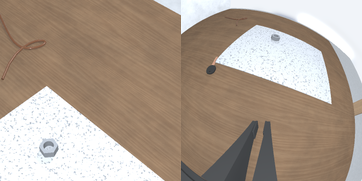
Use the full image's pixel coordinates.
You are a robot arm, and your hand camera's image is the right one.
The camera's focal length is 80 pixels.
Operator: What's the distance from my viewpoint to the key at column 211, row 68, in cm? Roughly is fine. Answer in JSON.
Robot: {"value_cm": 14}
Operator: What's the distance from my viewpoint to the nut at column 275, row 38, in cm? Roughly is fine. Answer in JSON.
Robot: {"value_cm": 22}
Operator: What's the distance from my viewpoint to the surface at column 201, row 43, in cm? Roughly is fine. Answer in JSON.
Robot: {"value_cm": 16}
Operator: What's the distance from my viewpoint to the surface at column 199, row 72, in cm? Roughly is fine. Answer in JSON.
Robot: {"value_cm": 13}
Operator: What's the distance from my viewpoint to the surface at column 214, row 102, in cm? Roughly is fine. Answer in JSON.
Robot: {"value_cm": 12}
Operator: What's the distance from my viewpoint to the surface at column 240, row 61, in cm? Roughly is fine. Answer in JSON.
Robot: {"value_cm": 16}
